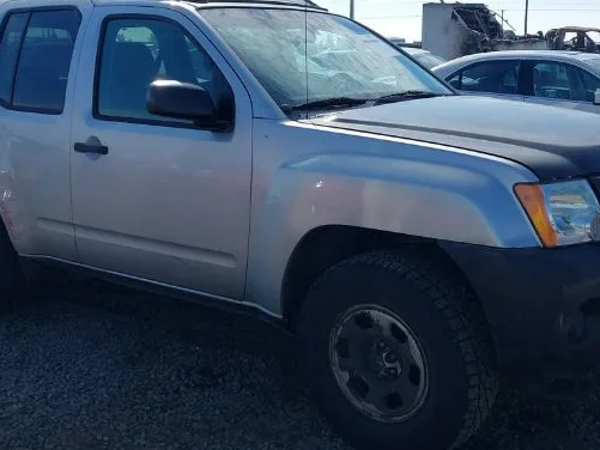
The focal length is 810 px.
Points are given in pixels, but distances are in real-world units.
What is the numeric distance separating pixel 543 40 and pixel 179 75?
69.4 ft

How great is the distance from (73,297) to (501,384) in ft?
10.6

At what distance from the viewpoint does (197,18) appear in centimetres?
392

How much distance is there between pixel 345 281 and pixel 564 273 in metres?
0.85

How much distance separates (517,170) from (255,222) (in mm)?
1200

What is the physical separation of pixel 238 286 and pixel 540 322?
144 centimetres

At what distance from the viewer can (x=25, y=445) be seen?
3523mm

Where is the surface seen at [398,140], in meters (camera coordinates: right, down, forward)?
(0.39, -0.34, 3.25)

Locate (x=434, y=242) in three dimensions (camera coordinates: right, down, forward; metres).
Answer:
(0.53, 0.07, 3.19)

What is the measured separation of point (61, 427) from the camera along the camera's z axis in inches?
145

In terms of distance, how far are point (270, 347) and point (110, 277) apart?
3.18 ft

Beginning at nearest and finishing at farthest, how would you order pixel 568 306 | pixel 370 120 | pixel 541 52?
pixel 568 306 → pixel 370 120 → pixel 541 52

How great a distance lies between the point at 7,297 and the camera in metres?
5.00

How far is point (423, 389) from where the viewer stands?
10.4ft

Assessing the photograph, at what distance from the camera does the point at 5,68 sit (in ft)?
15.8

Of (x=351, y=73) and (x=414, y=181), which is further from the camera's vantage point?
(x=351, y=73)

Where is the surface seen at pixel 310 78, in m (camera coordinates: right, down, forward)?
(0.05, -0.71, 3.92)

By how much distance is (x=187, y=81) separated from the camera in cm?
396

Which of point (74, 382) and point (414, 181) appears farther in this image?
point (74, 382)

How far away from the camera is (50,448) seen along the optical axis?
3.50m

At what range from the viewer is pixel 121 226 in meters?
4.16

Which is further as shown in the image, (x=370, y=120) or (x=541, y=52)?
(x=541, y=52)

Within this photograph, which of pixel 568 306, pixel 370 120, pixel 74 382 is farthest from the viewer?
pixel 74 382
